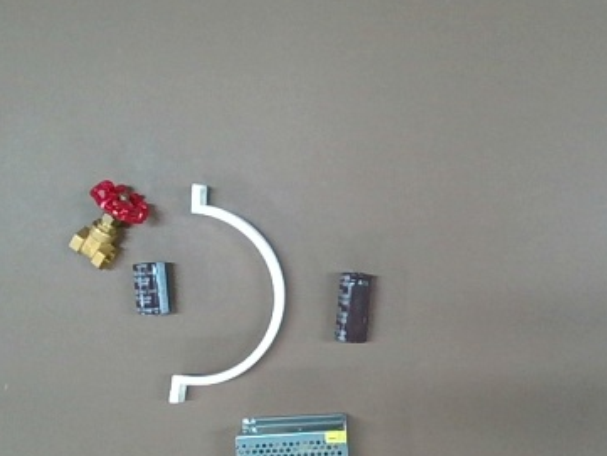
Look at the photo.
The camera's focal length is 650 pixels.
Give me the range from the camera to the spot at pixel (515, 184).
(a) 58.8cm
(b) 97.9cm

(a) 58.8cm

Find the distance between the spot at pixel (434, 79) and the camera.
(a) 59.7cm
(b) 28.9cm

(a) 59.7cm

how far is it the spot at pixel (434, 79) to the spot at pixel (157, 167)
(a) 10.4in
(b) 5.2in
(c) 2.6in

(a) 10.4in

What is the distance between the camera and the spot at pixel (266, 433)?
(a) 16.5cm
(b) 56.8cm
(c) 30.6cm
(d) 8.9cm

(b) 56.8cm

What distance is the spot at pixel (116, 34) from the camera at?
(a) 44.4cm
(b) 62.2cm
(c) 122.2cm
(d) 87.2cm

(b) 62.2cm

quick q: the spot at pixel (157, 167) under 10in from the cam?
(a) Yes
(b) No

(b) No

